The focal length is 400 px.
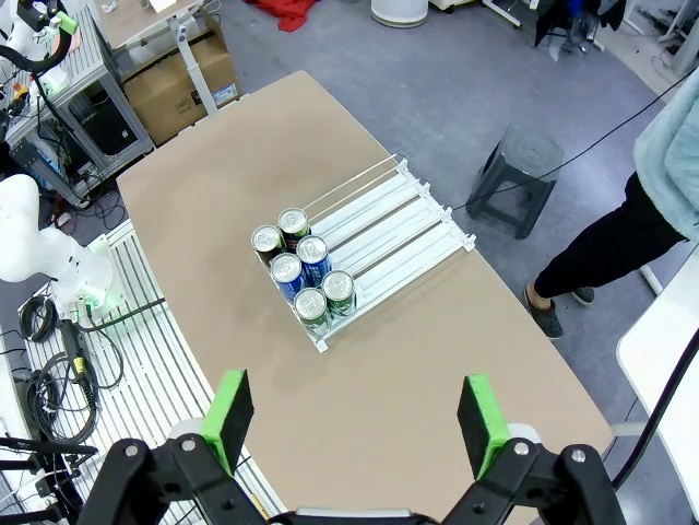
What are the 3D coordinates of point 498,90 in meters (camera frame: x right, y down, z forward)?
(0.915, -1.111, 2.095)

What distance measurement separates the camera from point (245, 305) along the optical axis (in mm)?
765

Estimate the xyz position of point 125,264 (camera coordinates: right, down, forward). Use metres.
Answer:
(-0.610, -0.025, 0.959)

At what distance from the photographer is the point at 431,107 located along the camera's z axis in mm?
2044

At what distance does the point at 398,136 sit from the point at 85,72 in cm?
158.6

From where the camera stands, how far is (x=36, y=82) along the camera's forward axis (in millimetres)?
1115

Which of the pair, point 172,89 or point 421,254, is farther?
point 172,89

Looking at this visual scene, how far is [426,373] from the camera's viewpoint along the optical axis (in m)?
0.704

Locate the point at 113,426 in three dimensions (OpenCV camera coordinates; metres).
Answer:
(-0.583, 0.378, 0.803)

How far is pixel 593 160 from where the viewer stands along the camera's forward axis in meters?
1.917

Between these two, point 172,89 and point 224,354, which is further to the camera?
point 172,89

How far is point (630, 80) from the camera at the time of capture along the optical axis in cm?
218.5

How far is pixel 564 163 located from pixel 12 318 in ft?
10.615

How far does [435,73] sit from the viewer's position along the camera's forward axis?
213.7cm

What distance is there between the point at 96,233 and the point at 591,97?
3153mm

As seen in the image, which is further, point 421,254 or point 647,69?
point 647,69

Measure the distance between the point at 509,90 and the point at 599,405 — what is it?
6.041 ft

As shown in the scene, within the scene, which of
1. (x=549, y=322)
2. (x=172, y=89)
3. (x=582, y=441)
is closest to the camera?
(x=582, y=441)

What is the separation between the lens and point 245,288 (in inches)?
30.60

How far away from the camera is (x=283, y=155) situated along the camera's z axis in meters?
0.889

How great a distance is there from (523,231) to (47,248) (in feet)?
5.909

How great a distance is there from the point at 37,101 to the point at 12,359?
1.295 metres

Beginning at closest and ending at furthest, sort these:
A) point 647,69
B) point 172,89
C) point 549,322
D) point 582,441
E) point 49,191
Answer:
point 582,441, point 549,322, point 172,89, point 49,191, point 647,69
